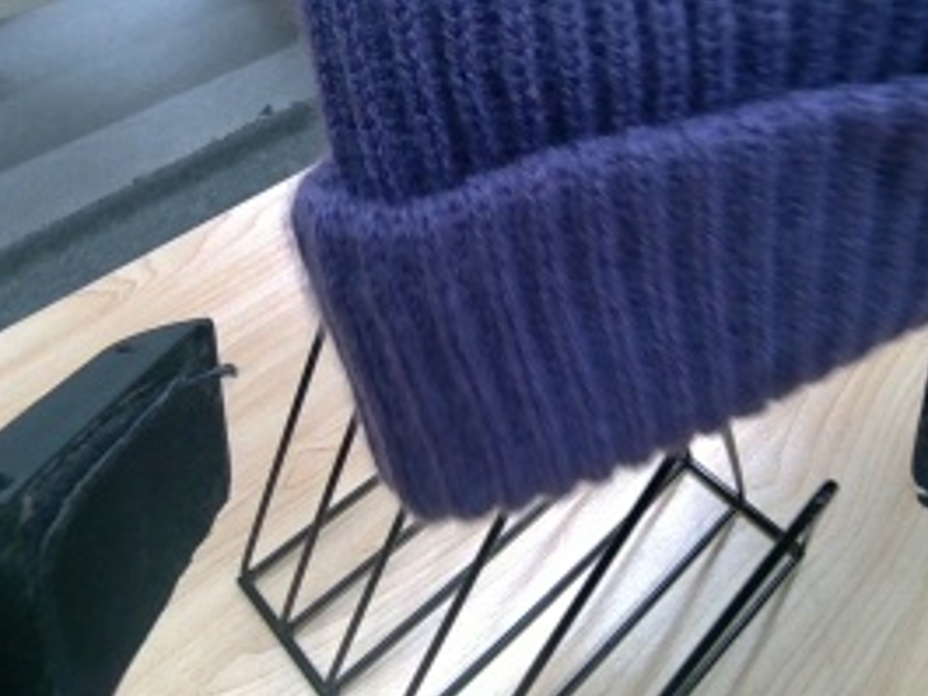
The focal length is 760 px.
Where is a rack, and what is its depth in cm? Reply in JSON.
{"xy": [348, 536], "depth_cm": 34.0}
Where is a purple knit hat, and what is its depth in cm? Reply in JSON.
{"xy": [730, 113], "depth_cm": 8.4}
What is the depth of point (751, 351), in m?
0.095
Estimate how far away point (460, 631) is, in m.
0.313
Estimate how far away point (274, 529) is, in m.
0.341
